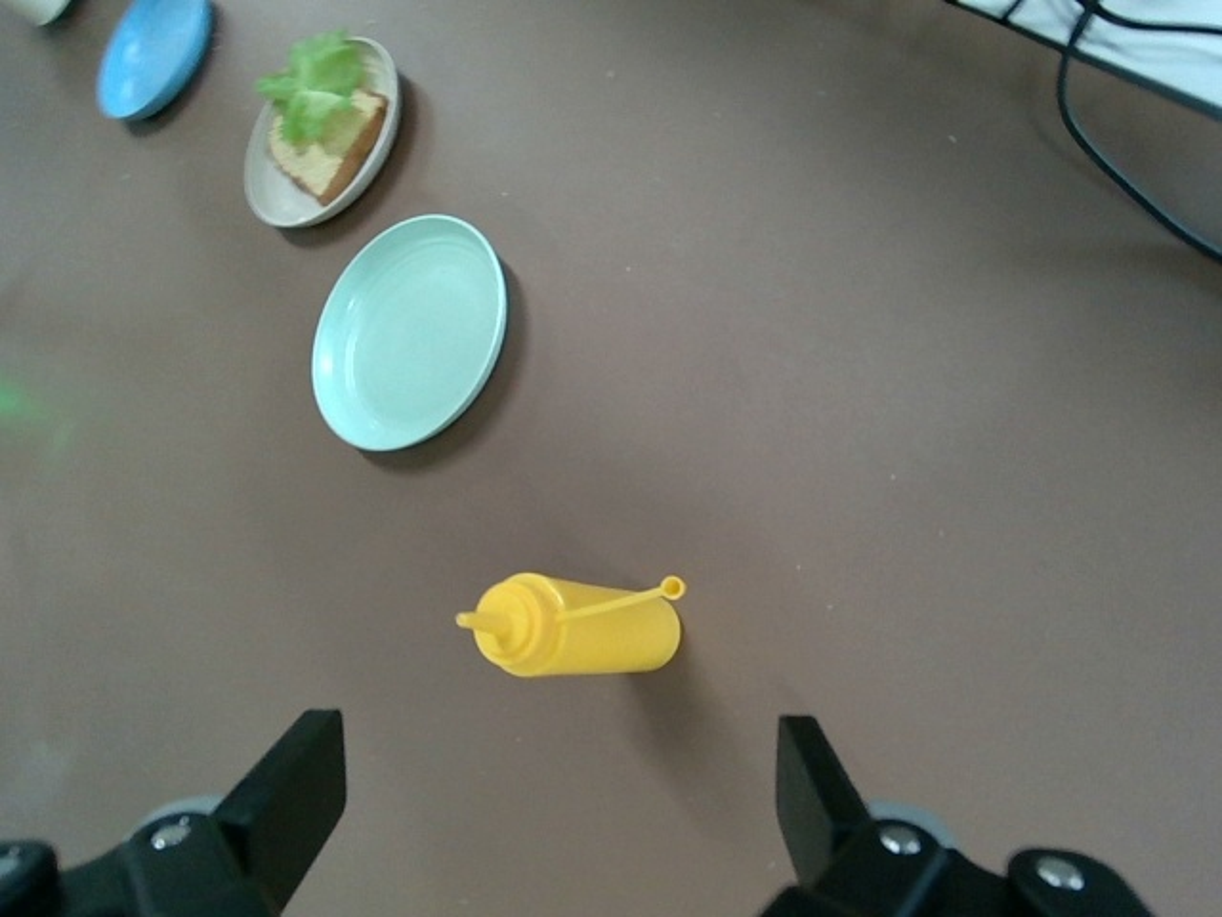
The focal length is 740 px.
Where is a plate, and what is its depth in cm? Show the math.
Location: (409, 339)
Edges: (355, 443), (465, 225)
Size in the image = √((465 − 355)² + (443 − 225)²) = 244 px
True size ≈ 19.5 cm
Distance = focal length × true size / size in the image = 740 × 19.5 / 244 = 59.1 cm
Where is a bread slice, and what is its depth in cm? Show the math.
Location: (319, 167)
Edges: (287, 174), (369, 92)
Size in the image = √((369 − 287)² + (174 − 92)²) = 116 px
True size ≈ 11.6 cm
Distance = focal length × true size / size in the image = 740 × 11.6 / 116 = 74.0 cm
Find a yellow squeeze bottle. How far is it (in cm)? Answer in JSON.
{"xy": [541, 625], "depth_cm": 32.8}
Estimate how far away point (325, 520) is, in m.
0.617
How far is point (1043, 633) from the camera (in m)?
0.363
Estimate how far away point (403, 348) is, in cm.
60.8
